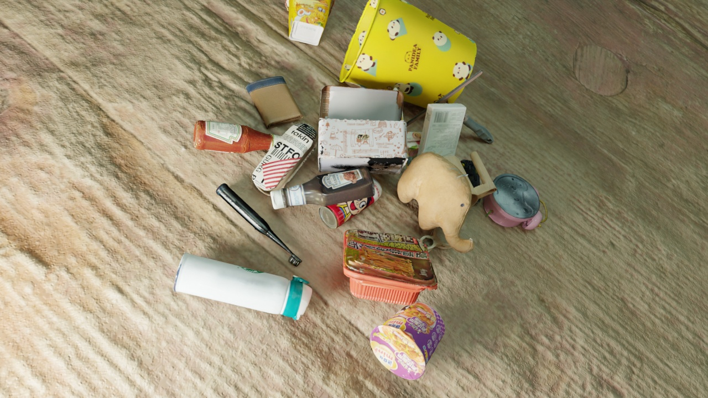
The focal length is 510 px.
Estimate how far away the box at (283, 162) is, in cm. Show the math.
Edge pixels: (308, 124), (260, 191)
Real span ≈ 16.5 cm
Span in the image = √((308 − 260)² + (191 − 124)²) = 82 px
Depth = focal length × real span ÷ span in the image = 510 × 16.5 ÷ 82 = 102.6 cm
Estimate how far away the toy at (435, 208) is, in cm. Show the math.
Edge pixels: (417, 156), (471, 250)
Real span ≈ 21.6 cm
Span in the image = √((471 − 417)² + (250 − 156)²) = 108 px
Depth = focal length × real span ÷ span in the image = 510 × 21.6 ÷ 108 = 102.0 cm
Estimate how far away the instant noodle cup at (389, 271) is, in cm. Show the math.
Edge pixels: (342, 270), (434, 270)
Real span ≈ 16.5 cm
Span in the image = 434 − 342 = 92 px
Depth = focal length × real span ÷ span in the image = 510 × 16.5 ÷ 92 = 91.5 cm
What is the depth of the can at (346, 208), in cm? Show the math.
Edge pixels: (322, 221), (381, 189)
Real span ≈ 13.6 cm
Span in the image = √((381 − 322)² + (221 − 189)²) = 67 px
Depth = focal length × real span ÷ span in the image = 510 × 13.6 ÷ 67 = 103.5 cm
